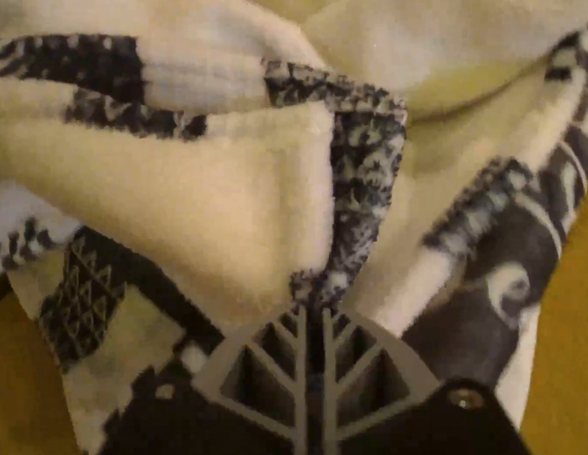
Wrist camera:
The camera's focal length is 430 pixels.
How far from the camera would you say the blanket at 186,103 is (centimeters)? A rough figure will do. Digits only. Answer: 14
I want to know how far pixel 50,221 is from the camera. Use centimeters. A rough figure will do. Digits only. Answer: 20
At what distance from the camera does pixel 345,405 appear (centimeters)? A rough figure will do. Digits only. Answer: 8
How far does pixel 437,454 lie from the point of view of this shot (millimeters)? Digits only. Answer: 63
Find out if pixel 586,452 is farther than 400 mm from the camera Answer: nope
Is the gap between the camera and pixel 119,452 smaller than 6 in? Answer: yep
